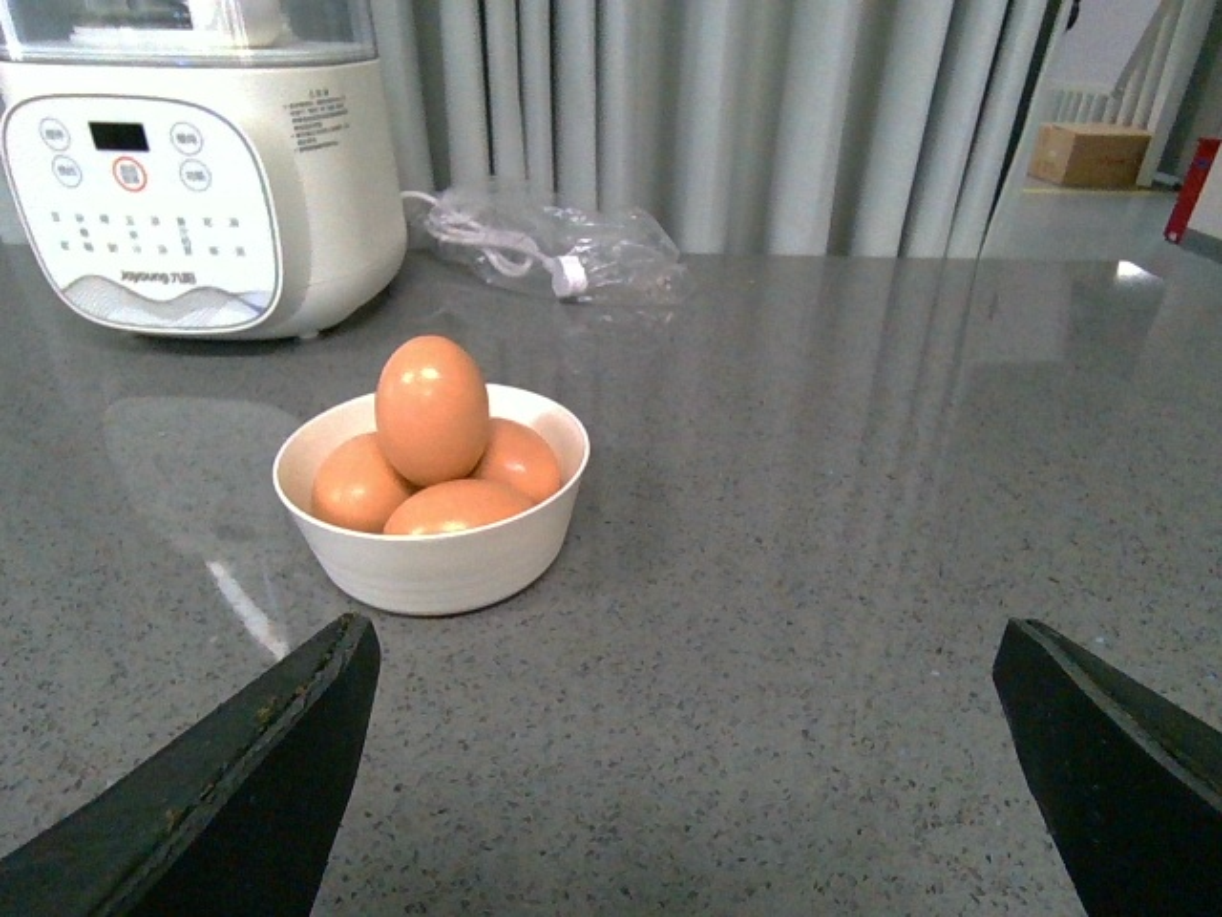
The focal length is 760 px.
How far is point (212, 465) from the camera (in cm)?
37.3
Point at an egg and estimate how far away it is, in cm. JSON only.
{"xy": [430, 400], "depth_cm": 27.2}
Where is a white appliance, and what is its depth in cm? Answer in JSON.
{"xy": [201, 170], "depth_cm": 41.4}
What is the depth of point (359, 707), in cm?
9.5
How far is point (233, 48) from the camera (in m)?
0.417
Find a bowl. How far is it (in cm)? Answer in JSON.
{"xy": [455, 572], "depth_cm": 25.9}
